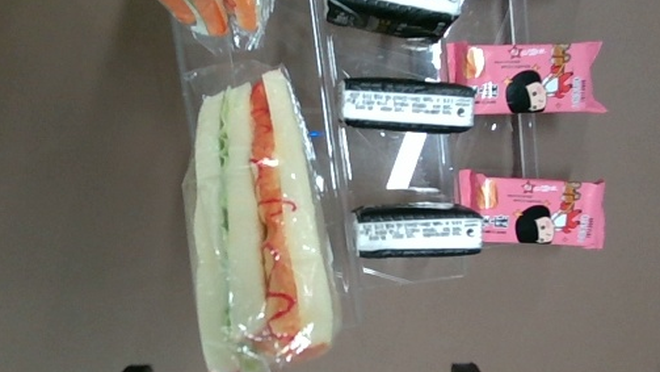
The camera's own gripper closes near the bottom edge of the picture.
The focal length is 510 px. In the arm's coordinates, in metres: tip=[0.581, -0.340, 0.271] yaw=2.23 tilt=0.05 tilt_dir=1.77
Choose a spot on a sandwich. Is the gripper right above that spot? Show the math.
Sandwich: at (261, 260)
Spot straight below the gripper: (308, 337)
Error right in the image ≈ -0.018 m
Error up in the image ≈ 0.023 m
Image right, in the arm's axes = (cos(yaw), sin(yaw)) = (cos(2.23), sin(2.23)) = (-0.612, 0.790)
Image up, in the arm's axes = (-sin(yaw), cos(yaw)) = (-0.790, -0.612)
Move = error right * image right + error up * image up = -0.018 * (-0.612, 0.790) + 0.023 * (-0.790, -0.612) = (-0.007, -0.028) m
Target = tip + move = (0.581, -0.340) + (-0.007, -0.028) = (0.574, -0.368) m
Length of the move = sqrt((-0.007)^2 + (-0.028)^2) = 0.029 m
Lined up (within 0.02 m)? 0.029 >= 0.02, so no
